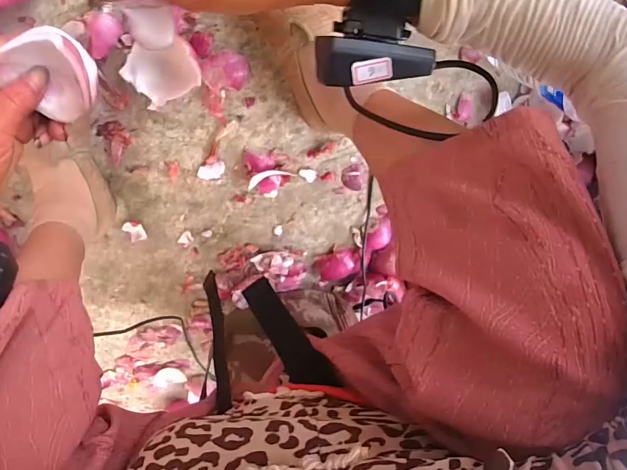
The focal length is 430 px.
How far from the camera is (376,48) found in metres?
0.226

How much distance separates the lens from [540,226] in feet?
0.629

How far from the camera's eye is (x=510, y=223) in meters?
0.204

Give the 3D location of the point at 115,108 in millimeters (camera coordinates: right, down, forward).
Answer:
(-209, -136, 413)

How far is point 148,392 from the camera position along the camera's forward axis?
78.4 cm

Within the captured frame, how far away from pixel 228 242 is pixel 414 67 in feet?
1.341

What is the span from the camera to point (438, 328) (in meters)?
0.213

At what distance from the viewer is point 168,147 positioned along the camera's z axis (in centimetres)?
46.8

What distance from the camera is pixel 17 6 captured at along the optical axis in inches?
12.24

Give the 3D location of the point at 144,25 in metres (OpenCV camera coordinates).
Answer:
(-0.093, -0.121, 0.214)

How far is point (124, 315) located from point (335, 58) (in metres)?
0.555

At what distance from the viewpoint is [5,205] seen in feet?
1.457

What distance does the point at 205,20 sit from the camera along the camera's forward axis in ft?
1.277

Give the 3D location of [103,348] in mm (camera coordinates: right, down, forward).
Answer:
(-352, 210, 676)
